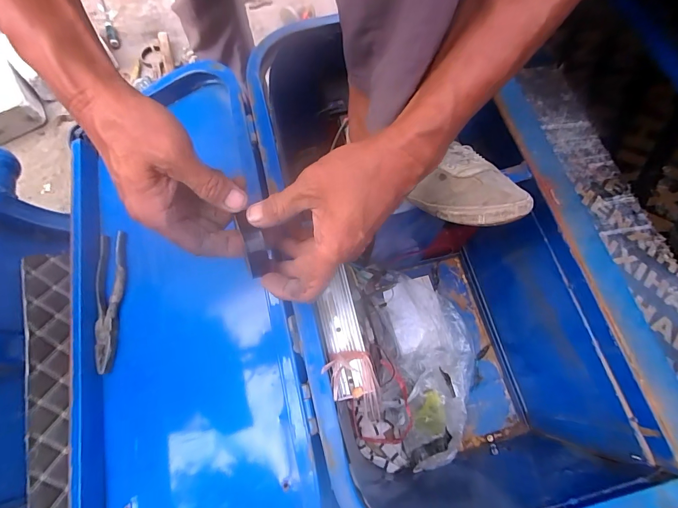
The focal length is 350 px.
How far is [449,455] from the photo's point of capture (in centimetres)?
51.0

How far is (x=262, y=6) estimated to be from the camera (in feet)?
3.769

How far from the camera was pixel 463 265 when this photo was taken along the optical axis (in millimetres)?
642

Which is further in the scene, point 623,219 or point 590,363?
point 623,219

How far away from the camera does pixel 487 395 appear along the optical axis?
584 mm

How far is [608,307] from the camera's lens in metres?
0.359

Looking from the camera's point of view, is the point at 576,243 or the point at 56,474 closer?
the point at 576,243

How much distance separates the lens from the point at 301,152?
1.968 ft

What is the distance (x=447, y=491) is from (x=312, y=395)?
1.060 ft

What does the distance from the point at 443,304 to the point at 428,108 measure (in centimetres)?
44.4

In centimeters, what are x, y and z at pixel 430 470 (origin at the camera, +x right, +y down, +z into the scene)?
(13.5, 32.0, 51.6)

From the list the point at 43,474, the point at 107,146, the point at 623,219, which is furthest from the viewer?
the point at 623,219

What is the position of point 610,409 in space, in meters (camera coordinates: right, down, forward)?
(0.295, 0.169, 0.378)

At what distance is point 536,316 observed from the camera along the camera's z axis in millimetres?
483

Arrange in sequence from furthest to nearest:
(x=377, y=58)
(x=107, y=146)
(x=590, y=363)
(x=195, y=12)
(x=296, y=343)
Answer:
(x=195, y=12) → (x=590, y=363) → (x=296, y=343) → (x=377, y=58) → (x=107, y=146)

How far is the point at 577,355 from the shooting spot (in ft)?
1.360

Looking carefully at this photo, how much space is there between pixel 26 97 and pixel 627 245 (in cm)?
139.6

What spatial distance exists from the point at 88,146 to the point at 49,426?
0.426 meters

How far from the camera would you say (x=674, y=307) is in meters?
0.499

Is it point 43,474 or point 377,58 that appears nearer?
point 377,58

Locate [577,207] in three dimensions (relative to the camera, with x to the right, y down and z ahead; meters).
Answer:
(0.271, -0.053, 0.397)

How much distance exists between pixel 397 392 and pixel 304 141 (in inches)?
17.18

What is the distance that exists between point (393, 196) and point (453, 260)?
0.439 metres
